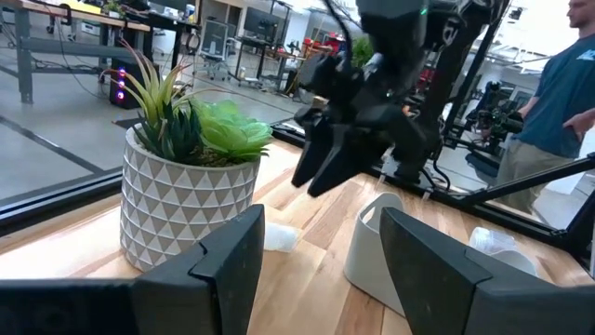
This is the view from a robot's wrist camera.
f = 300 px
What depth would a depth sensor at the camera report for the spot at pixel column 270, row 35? 4397 mm
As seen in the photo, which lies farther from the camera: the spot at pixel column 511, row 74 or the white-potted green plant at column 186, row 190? The spot at pixel column 511, row 74
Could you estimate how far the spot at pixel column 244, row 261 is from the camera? 81 mm
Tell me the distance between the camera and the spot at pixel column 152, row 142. 259 mm
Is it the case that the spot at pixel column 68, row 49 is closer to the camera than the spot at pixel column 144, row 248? No
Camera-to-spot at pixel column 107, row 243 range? 314 mm
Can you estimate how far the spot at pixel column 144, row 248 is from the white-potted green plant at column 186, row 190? 78 mm
